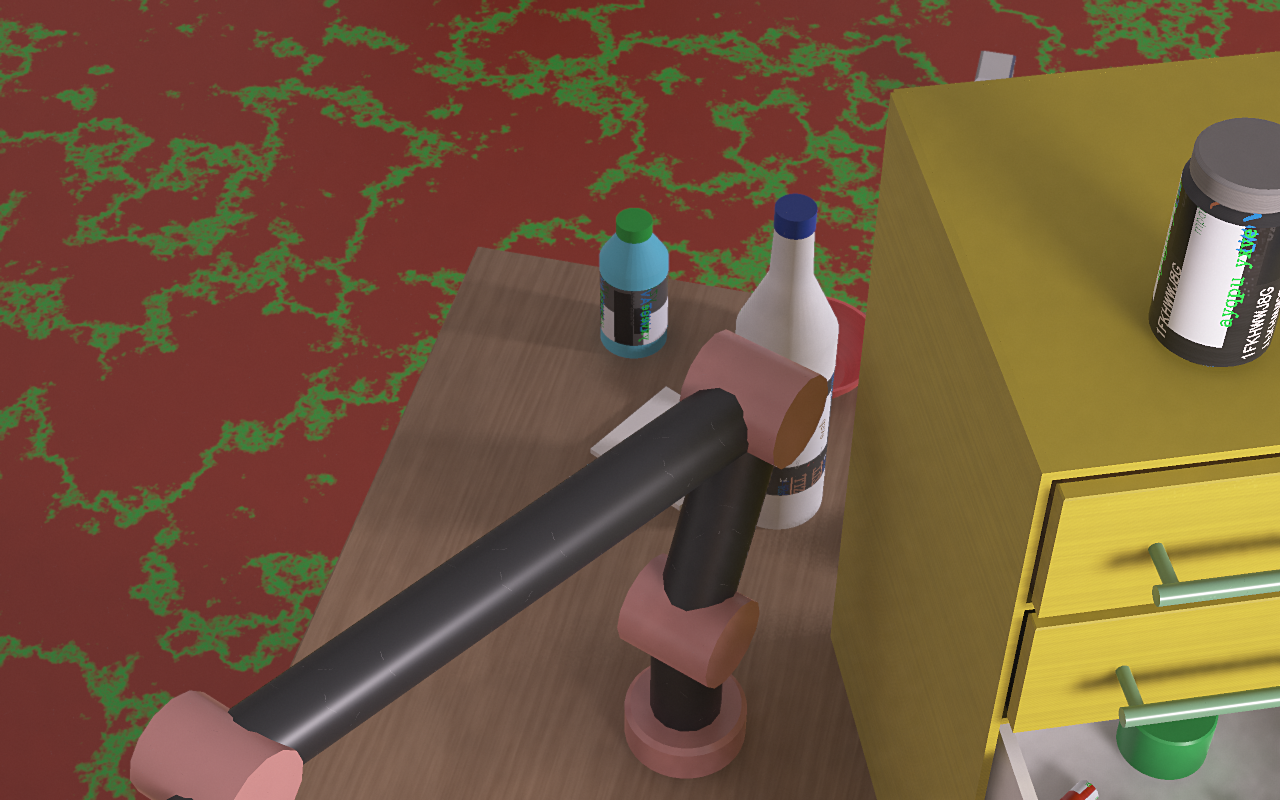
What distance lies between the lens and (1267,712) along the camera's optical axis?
131.9 centimetres

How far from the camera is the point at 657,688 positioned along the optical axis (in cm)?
150.3

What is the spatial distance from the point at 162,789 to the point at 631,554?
0.54 meters

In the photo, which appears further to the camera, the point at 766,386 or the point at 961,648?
the point at 766,386

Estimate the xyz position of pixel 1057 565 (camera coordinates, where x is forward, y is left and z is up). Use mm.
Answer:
(1084, -210, -83)

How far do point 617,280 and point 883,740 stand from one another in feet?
1.58

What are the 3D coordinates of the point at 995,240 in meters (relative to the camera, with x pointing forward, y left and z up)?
(1.168, -0.193, 0.087)

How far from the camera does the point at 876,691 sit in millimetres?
1484

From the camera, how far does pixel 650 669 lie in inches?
59.35

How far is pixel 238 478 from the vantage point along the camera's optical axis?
2.82 metres

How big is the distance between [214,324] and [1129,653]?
207.3 centimetres

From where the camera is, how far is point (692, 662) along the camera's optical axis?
1.44 metres

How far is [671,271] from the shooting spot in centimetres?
310.2

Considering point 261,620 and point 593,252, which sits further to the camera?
point 593,252

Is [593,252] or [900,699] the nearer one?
[900,699]

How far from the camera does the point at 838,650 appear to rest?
1601 millimetres

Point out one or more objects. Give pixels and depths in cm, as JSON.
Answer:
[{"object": "bottle", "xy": [633, 287], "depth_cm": 177.4}]

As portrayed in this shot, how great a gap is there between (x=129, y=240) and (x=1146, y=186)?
220.1cm
